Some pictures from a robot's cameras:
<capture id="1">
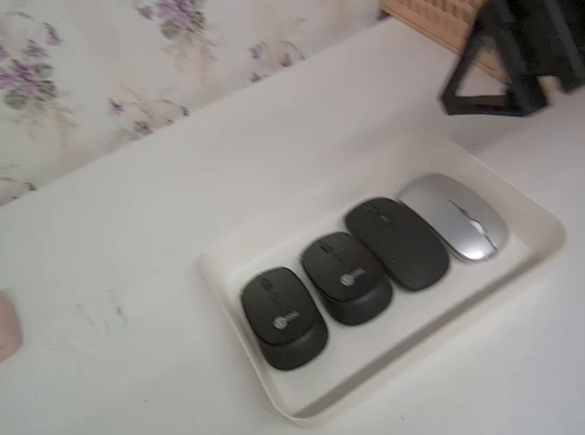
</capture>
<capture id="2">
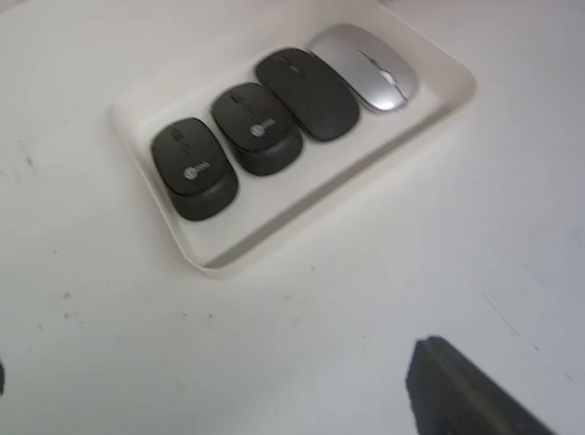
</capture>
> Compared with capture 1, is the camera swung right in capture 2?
yes
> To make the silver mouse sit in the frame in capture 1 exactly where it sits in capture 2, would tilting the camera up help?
no
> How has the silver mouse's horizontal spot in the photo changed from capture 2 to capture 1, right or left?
right
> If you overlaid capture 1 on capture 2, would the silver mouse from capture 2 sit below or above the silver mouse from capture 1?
above
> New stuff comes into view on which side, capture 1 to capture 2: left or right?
right
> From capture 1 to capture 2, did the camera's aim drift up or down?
down
